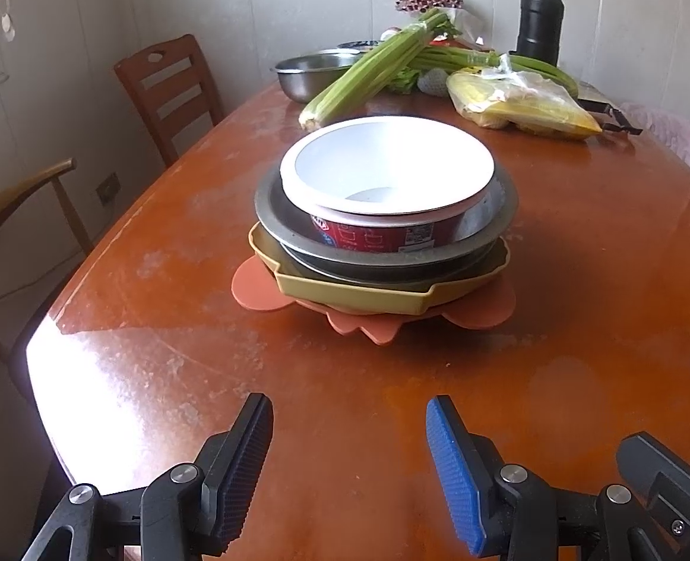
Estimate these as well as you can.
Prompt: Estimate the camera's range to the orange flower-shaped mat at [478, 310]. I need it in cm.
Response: 18.0

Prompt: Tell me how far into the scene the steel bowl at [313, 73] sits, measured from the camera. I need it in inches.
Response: 18.9

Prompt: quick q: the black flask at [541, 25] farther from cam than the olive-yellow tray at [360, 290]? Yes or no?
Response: Yes

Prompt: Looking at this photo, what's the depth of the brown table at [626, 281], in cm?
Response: 22.9

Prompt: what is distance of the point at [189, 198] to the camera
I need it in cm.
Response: 34.3

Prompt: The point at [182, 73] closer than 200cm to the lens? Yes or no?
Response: Yes

